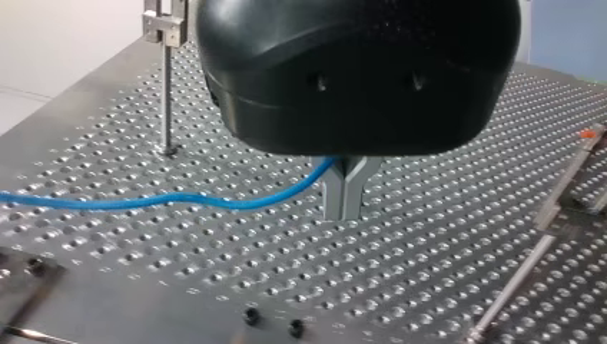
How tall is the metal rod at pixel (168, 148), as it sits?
approx. 9.8 cm

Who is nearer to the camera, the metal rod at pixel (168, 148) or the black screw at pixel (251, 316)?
the black screw

